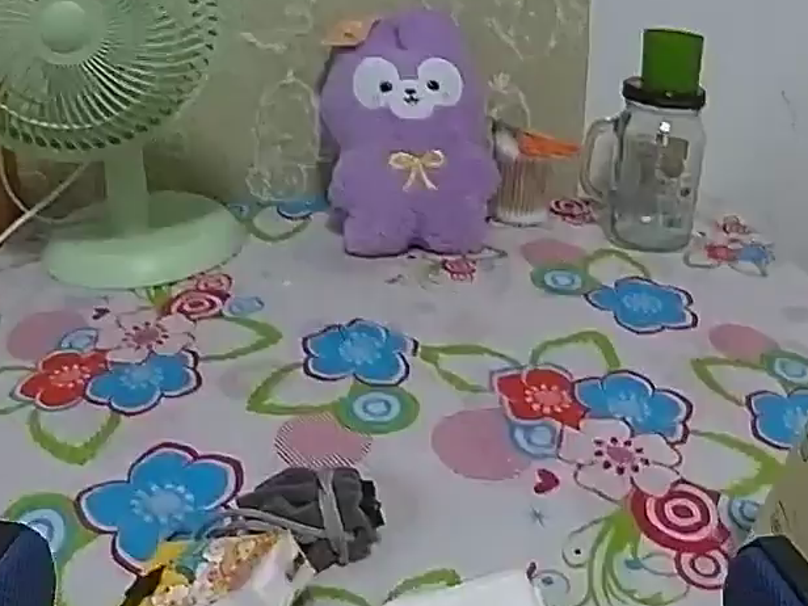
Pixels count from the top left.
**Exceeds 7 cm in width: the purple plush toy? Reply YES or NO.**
YES.

